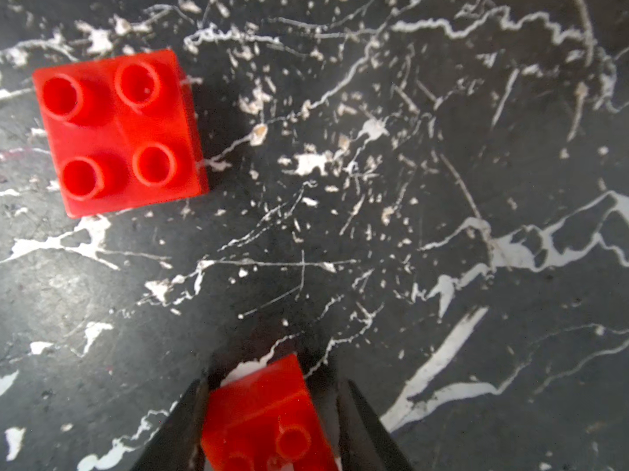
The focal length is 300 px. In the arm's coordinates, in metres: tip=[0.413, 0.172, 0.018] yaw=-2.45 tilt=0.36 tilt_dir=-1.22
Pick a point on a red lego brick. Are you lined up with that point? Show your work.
Red lego brick: at (263, 430)
Where the gripper would land: (274, 396)
Offset right in the image ≈ -0.006 m
Offset up in the image ≈ 0.001 m
Image right, in the arm's axes = (cos(yaw), sin(yaw)) = (cos(-2.45), sin(-2.45)) = (-0.770, -0.638)
Image up, in the arm's axes = (-sin(yaw), cos(yaw)) = (0.638, -0.770)
Move = offset right × image right + offset up × image up = -0.006 × (-0.770, -0.638) + 0.001 × (0.638, -0.770) = (0.005, 0.003) m
Target = tip + move = (0.413, 0.172) + (0.005, 0.003) = (0.418, 0.175) m
Distance to move = √(0.005² + 0.003²) = 0.006 m
Lined up (within 0.02 m)? 0.006 < 0.02, so yes
